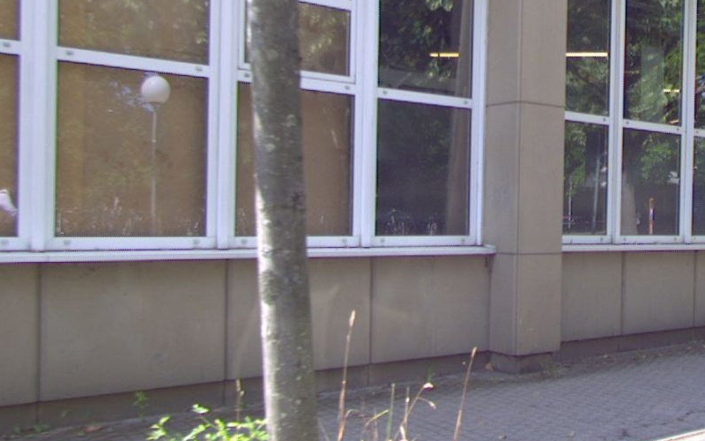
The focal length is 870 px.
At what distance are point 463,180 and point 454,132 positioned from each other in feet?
1.38

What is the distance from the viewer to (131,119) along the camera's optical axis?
6184 mm

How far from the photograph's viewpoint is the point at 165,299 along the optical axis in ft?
19.9

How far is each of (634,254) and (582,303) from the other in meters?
0.88

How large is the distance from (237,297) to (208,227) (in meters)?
0.51

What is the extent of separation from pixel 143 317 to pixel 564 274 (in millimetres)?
3862

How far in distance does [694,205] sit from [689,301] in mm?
1006

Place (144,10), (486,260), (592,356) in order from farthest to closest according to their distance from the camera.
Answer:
(592,356) → (486,260) → (144,10)

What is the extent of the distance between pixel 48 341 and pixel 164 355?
72cm

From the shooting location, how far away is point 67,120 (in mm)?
5866

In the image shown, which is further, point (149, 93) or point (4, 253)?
point (149, 93)

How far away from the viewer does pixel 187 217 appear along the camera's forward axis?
254 inches

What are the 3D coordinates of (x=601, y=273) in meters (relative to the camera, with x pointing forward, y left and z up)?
(8.21, -2.41, -0.50)

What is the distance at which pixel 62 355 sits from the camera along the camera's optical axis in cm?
575

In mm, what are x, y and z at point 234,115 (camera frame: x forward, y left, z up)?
(6485, 807, 723)

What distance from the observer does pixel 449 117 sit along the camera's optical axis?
7.34m

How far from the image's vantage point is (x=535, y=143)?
7263mm

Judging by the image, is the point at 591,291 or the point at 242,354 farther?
the point at 591,291

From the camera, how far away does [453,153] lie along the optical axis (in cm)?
777

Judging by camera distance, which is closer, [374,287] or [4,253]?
[4,253]

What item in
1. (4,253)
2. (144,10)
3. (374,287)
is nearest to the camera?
(4,253)

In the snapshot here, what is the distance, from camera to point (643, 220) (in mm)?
10602

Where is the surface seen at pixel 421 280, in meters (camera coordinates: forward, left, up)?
(7.12, -0.58, -0.47)
